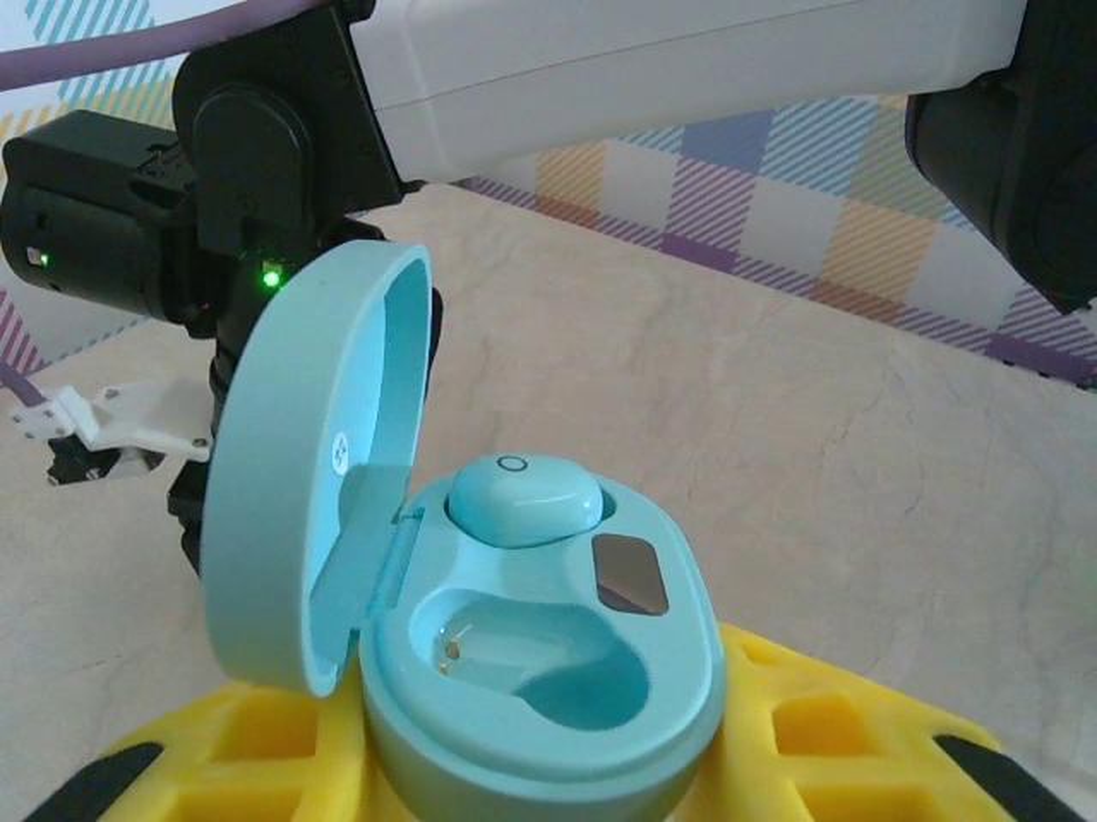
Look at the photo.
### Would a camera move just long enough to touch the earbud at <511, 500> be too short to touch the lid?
no

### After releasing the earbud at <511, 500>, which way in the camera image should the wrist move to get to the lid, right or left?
left

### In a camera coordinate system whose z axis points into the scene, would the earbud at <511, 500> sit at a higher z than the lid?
yes

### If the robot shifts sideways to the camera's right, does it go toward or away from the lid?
away from

